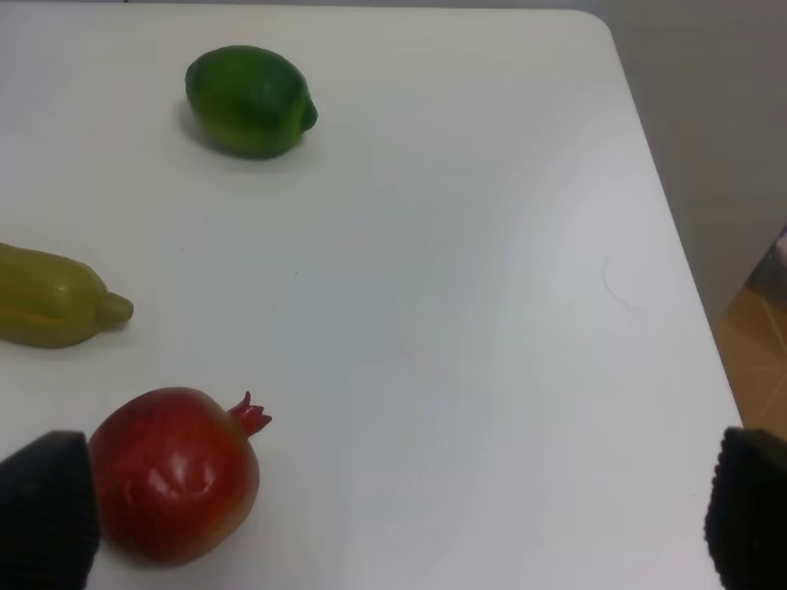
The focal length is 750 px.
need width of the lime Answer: I'd put it at 79 millimetres.
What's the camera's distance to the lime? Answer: About 487 millimetres from the camera.
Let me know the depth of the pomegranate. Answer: Roughly 307 millimetres from the viewpoint.
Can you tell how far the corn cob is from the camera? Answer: Somewhere near 411 millimetres.
